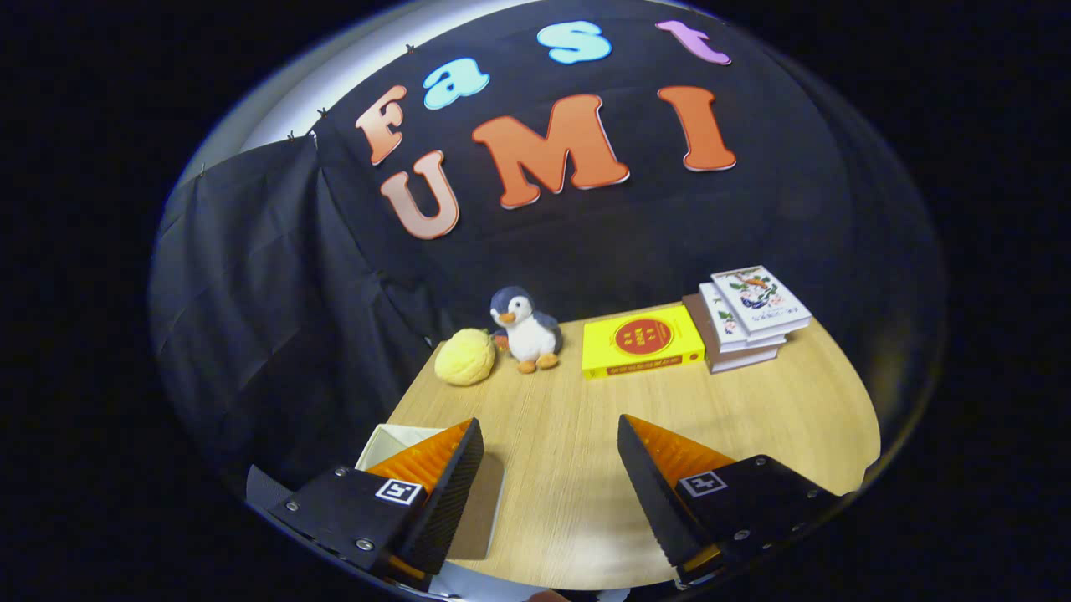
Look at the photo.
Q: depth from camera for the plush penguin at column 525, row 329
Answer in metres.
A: Approx. 0.65 metres.
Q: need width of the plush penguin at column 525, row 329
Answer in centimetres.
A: Approx. 12 centimetres.
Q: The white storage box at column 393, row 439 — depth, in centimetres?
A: Approx. 40 centimetres.
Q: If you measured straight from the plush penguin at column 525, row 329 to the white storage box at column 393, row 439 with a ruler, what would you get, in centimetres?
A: Approx. 41 centimetres.
